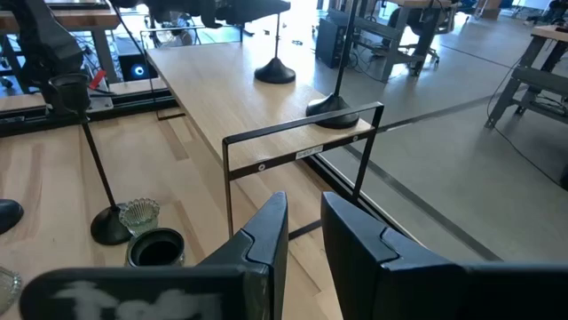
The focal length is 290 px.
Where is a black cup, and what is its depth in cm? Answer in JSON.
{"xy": [156, 248], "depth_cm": 18.6}
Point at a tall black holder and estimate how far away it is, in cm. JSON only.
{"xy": [275, 74], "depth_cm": 45.7}
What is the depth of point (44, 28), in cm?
48.1
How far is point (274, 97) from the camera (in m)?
0.414
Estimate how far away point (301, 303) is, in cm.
32.4
